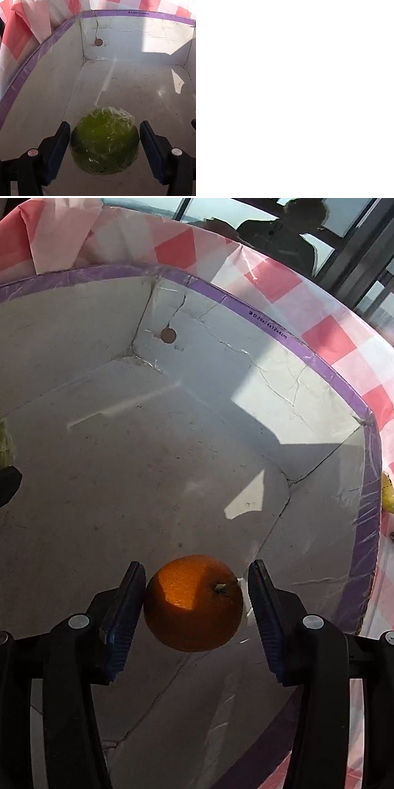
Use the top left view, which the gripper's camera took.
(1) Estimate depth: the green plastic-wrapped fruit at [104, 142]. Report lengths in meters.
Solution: The depth is 0.09 meters.
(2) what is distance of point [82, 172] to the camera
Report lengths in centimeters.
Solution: Roughly 17 centimeters.
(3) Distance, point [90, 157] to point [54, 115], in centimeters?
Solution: approx 13 centimeters
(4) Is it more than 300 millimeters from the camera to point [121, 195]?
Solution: No.
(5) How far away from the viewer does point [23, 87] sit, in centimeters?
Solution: Its depth is about 14 centimeters.
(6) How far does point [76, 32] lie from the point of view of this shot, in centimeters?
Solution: I'd estimate 25 centimeters.
